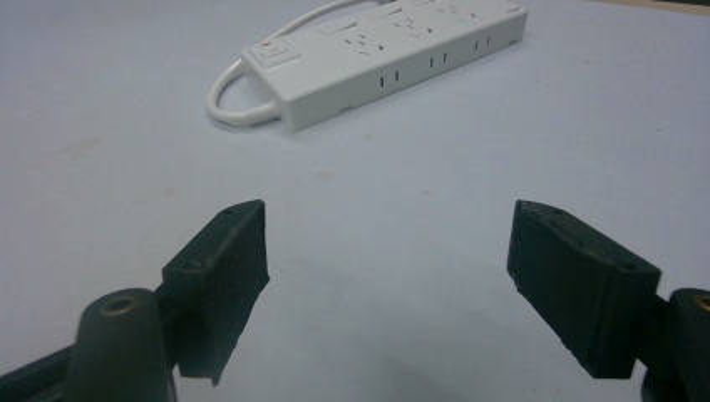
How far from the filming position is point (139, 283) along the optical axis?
0.165 metres

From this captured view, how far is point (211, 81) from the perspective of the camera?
287mm

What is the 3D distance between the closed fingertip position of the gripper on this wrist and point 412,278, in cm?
5.8

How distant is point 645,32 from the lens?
300 millimetres

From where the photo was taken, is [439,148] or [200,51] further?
[200,51]

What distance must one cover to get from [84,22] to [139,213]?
13.22 inches

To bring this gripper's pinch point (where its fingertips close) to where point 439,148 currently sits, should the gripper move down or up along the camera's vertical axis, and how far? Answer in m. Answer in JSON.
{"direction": "up", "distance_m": 0.038}

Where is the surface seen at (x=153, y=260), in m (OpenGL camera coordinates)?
(-0.096, -0.029, -0.174)

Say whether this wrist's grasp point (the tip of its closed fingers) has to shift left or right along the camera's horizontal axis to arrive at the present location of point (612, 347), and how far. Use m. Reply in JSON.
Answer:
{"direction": "right", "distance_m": 0.040}

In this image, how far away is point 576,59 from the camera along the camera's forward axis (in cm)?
27.9

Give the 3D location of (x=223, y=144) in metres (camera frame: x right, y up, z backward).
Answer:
(-0.083, 0.035, -0.231)

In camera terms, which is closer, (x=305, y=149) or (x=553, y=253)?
(x=553, y=253)

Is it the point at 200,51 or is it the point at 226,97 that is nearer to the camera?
the point at 226,97

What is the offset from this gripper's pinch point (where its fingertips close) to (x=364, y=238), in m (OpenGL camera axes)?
(-0.004, -0.012, -0.064)

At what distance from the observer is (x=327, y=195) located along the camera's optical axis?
197 mm

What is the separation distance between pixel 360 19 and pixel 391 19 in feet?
0.078

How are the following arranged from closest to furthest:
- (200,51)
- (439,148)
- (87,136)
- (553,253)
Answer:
(553,253) → (439,148) → (87,136) → (200,51)

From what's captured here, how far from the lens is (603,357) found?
69 mm

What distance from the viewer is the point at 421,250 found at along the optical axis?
6.68 inches

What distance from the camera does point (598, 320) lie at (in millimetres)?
69

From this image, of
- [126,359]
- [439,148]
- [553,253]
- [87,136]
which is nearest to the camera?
[126,359]

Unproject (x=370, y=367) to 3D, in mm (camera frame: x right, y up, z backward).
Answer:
(6, -63, -136)

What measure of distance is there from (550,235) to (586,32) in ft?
1.022

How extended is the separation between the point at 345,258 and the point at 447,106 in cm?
13.7

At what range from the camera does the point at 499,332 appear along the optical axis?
0.466ft

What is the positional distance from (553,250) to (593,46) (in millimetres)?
292
